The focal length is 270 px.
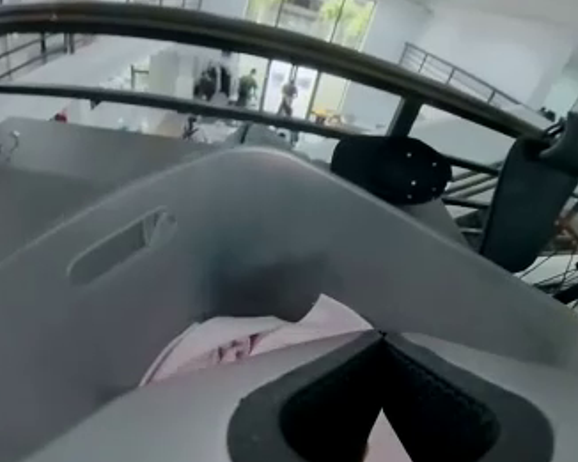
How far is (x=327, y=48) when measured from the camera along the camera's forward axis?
56.6 cm

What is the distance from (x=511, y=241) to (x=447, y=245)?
0.716 m

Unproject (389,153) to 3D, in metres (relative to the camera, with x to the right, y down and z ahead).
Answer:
(0.239, -0.193, 0.606)

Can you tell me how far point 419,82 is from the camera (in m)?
0.594

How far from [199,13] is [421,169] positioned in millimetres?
659

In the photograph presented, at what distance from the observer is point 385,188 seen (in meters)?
0.605

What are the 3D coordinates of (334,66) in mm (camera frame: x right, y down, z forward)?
(91, -407, 587)

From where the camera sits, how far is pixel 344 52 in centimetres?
56.9

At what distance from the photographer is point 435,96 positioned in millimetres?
613

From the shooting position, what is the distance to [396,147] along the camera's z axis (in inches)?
23.68

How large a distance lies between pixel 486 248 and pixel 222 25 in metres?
0.912

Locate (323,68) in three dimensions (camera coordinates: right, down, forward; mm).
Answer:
(65, -402, 593)

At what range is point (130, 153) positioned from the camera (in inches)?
22.88

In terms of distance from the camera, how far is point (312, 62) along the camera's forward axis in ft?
1.920

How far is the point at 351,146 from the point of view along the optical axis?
607mm
